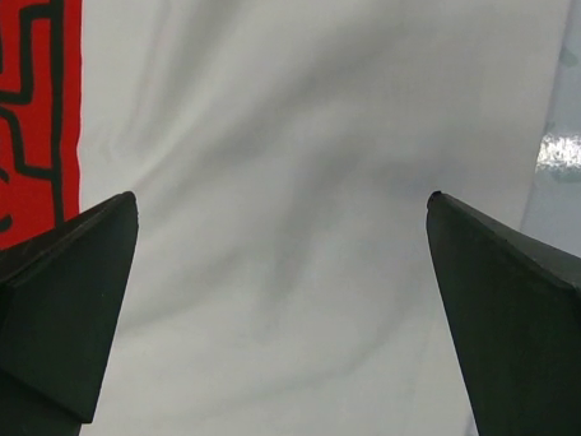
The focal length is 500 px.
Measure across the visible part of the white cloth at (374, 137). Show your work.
True span ≈ 20.9 cm
Opposite edges: (82, 137), (539, 137)
Apparent span = 539 − 82 = 457 px
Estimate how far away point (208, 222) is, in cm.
24.6
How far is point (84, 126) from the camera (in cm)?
25.0
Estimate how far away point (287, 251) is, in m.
0.24
